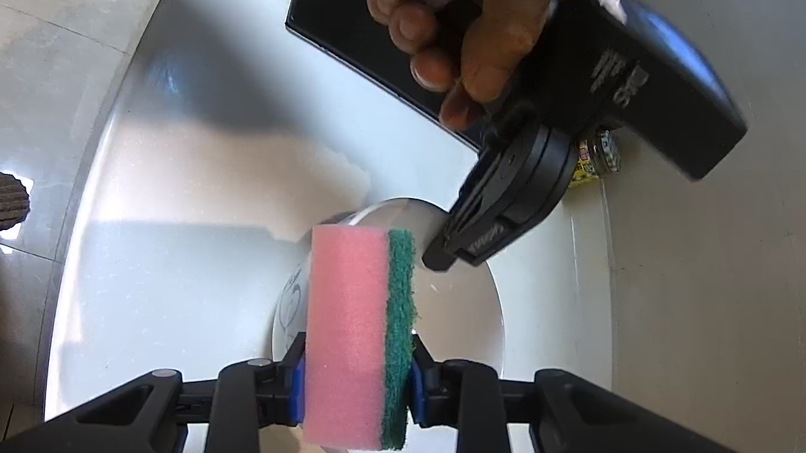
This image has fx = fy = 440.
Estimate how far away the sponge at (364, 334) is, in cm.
12.3
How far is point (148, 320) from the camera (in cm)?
21.2
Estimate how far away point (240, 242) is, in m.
0.258
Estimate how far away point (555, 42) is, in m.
0.147
